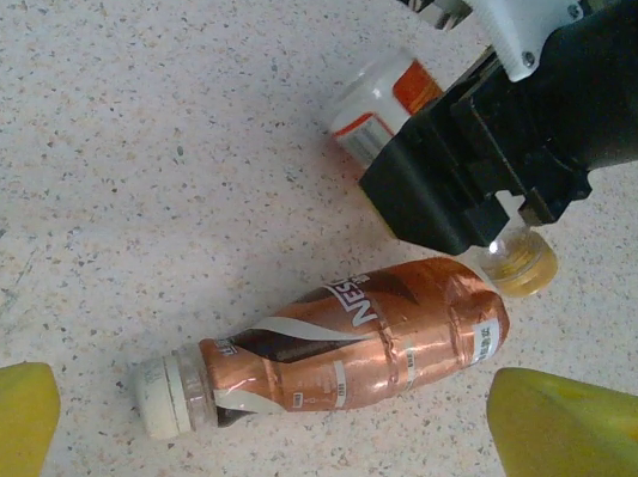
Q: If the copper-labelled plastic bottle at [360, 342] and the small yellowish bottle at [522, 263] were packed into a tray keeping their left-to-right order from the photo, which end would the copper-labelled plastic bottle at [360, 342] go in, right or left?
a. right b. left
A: b. left
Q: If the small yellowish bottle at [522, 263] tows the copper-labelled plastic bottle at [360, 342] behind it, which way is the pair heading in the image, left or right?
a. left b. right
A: b. right
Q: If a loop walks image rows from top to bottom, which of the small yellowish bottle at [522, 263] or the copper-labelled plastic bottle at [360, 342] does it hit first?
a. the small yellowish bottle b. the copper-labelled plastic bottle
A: a. the small yellowish bottle
